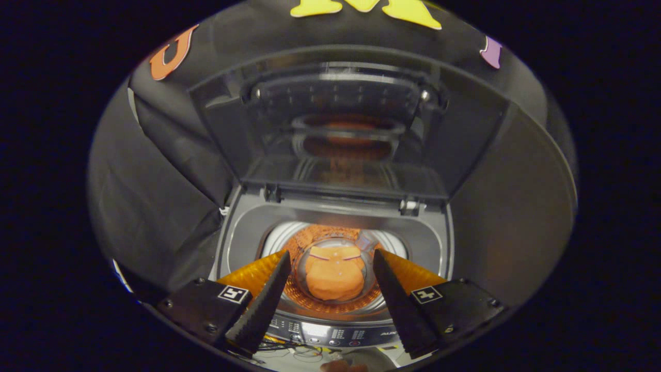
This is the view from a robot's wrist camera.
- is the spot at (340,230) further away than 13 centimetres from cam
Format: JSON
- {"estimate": true}
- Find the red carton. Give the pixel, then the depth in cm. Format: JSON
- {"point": null, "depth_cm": null}
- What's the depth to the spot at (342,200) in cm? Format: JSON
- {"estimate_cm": 24.2}
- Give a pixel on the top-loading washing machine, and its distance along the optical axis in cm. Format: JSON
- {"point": [242, 228], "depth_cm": 24.4}
